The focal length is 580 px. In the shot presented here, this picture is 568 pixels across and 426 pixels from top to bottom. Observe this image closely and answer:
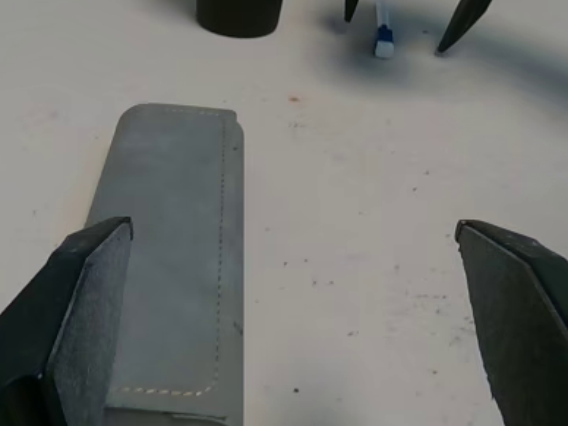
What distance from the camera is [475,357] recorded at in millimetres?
204

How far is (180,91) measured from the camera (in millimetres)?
317

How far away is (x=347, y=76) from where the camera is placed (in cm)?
36.0

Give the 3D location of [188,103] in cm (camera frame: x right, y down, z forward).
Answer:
(-5.2, -6.0, 30.9)

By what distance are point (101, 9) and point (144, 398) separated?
12.68 inches

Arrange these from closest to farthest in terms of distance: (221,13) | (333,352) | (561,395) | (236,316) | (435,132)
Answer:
(561,395), (236,316), (333,352), (435,132), (221,13)

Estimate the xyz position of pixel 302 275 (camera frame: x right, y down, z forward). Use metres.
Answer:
(0.007, 0.024, 0.222)

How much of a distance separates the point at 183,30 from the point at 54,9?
0.300ft

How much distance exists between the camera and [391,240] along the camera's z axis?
9.65 inches

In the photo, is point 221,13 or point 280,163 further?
point 221,13

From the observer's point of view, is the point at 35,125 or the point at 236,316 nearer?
the point at 236,316

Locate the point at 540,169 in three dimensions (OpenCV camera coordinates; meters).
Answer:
(0.132, -0.023, 0.306)

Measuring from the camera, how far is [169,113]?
24.7cm

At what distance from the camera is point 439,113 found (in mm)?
338

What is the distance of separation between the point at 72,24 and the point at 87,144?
0.469 feet

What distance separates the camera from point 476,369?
0.657 ft

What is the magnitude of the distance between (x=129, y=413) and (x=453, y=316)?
0.405ft

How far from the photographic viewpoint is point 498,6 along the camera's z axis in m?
0.51

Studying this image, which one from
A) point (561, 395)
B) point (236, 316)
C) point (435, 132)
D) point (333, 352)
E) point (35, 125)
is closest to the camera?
point (561, 395)

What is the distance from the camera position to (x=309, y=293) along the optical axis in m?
0.21

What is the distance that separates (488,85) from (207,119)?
8.45 inches

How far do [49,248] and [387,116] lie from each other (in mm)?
198

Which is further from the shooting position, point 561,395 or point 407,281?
point 407,281
